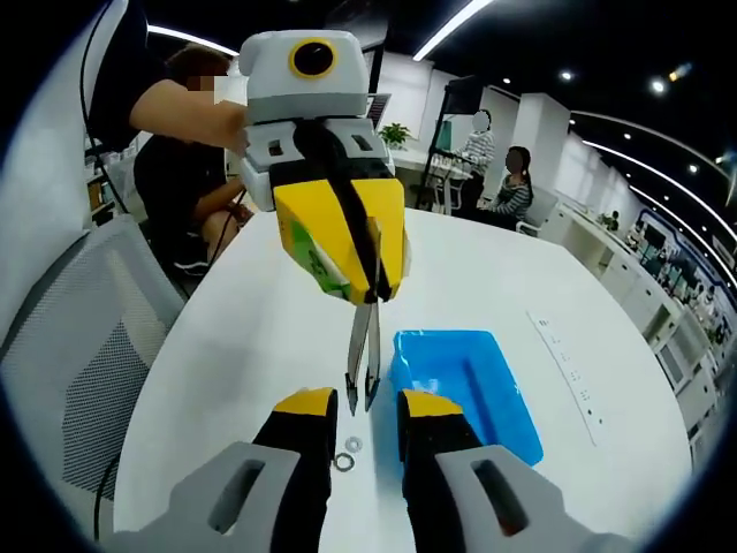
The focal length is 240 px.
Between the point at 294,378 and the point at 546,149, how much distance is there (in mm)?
4437

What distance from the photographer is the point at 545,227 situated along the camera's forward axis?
7.877 ft

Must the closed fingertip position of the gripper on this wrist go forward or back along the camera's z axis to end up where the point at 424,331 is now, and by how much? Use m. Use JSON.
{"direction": "forward", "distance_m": 0.121}

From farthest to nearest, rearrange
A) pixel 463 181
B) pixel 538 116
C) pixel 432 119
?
1. pixel 432 119
2. pixel 538 116
3. pixel 463 181

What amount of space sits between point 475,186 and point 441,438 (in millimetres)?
2501

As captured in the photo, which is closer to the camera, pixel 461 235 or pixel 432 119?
pixel 461 235

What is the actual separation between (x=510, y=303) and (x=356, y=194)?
42.6 centimetres

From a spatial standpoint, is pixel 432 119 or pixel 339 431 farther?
pixel 432 119

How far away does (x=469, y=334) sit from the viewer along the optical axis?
25.4 cm

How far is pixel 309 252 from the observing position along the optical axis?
0.076 meters

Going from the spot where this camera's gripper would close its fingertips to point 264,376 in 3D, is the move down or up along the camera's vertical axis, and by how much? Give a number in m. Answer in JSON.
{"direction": "down", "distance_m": 0.039}

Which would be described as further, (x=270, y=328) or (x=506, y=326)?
(x=506, y=326)

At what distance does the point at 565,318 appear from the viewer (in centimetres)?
39.7

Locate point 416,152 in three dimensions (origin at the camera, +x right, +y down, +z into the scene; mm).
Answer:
(552, -1566, 2652)

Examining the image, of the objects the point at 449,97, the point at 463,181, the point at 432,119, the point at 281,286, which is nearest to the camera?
the point at 281,286

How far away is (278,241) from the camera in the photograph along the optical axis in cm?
44.8

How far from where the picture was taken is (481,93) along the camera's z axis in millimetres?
1163

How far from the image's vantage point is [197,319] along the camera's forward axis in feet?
0.845

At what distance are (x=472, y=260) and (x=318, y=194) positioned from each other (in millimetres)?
504

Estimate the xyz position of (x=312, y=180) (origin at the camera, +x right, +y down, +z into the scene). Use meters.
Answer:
(-0.022, -0.038, 0.085)

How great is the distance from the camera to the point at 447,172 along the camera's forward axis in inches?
76.16

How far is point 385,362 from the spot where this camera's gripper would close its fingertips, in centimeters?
14.9

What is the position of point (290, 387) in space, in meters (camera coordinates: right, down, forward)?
(-0.082, 0.109, 0.221)

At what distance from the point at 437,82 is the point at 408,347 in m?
4.740

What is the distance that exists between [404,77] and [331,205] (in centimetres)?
463.7

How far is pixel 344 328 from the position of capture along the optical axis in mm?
301

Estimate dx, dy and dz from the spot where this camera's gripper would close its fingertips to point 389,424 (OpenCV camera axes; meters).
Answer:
(0.014, 0.078, 0.081)
